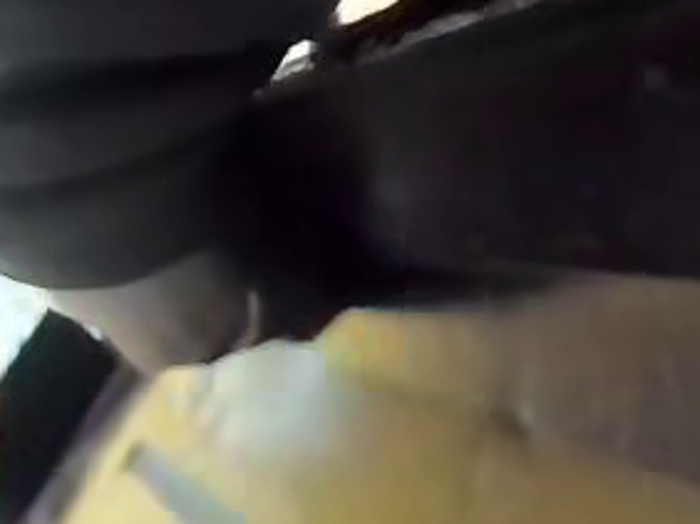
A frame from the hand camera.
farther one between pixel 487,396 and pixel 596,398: pixel 487,396
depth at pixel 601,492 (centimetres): 6.9
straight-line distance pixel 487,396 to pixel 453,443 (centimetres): 0.8
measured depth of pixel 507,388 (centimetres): 8.4
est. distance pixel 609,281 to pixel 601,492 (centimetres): 2.0
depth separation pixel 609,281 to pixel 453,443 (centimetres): 2.4
